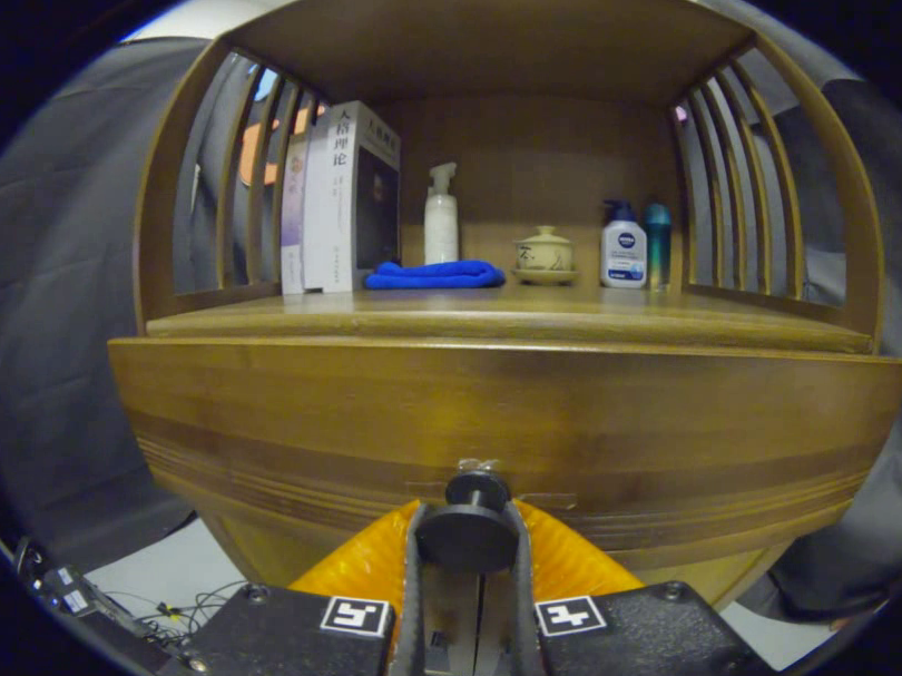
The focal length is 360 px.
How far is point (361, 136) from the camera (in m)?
0.324
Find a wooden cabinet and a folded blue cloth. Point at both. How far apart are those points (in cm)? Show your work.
Wooden cabinet: at (507, 425), depth ≈ 15.1 cm
Folded blue cloth: at (434, 275), depth ≈ 36.7 cm
Gap across the image ≈ 14.7 cm
Depth gap = 36.7 - 15.1 = 21.6 cm
Distance = sqrt(gap across the image^2 + depth gap^2) = sqrt(14.7^2 + 21.6^2) = 26.1 cm
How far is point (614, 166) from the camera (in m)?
0.423
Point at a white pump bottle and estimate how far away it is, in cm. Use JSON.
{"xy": [441, 216], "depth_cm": 43.6}
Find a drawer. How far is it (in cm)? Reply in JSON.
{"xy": [518, 481], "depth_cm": 15.4}
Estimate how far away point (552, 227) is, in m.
0.429
